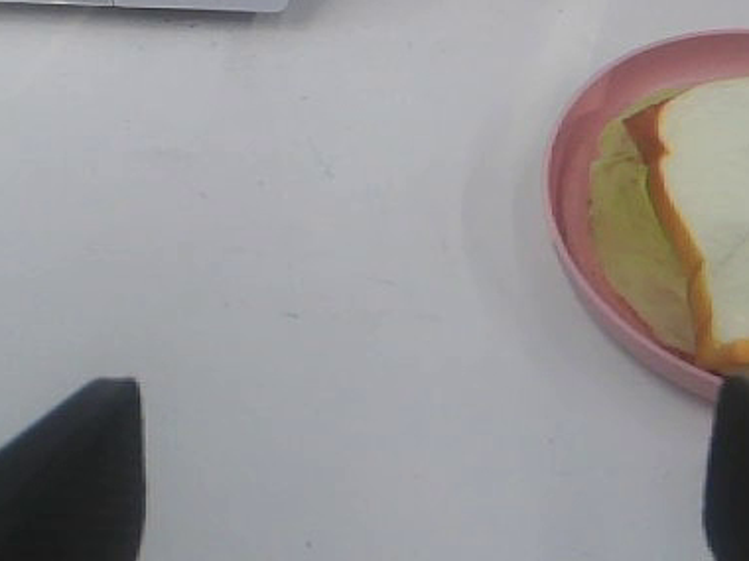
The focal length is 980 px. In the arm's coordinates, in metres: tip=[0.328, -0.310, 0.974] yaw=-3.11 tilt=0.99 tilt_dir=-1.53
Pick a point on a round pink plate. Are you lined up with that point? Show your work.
Round pink plate: at (578, 260)
Spot straight below the gripper: below the picture
Error right in the picture: about 0.069 m
Error up in the picture: about 0.178 m
Picture right, in the arm's axes = (cos(yaw), sin(yaw)) = (cos(-3.11), sin(-3.11)) = (-1.000, -0.032)
Picture up, in the arm's axes = (-sin(yaw), cos(yaw)) = (0.032, -1.000)
Move = error right * picture right + error up * picture up = 0.069 * (-1.000, -0.032) + 0.178 * (0.032, -1.000) = (-0.063, -0.180) m
Target = tip + move = (0.328, -0.310) + (-0.063, -0.180) = (0.265, -0.490) m
Distance to move = sqrt((-0.063)^2 + (-0.180)^2) = 0.191 m
Lined up (within 0.02 m)? 0.191 >= 0.02, so no
